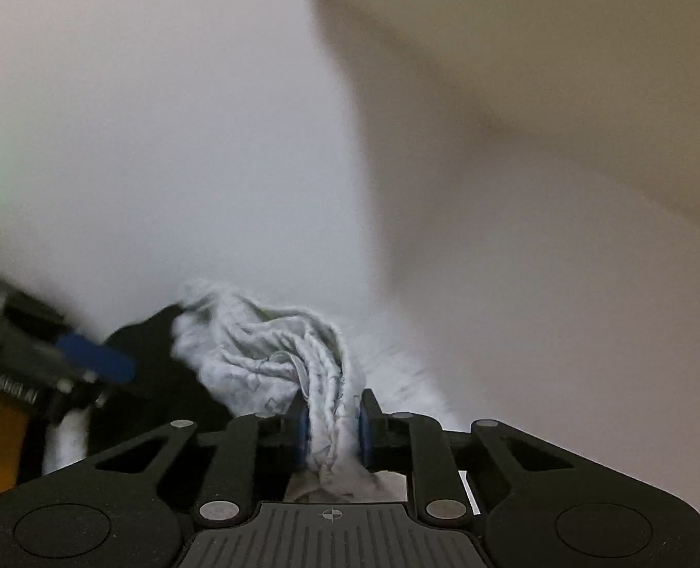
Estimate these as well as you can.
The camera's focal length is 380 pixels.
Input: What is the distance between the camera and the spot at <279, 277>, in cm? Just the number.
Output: 30.2
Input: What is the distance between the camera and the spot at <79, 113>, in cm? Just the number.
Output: 21.5
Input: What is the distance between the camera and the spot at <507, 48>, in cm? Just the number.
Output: 21.6
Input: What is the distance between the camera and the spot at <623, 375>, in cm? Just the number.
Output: 22.4
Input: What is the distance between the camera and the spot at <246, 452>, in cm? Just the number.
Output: 7.2
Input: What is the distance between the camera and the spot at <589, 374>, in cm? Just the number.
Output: 24.9
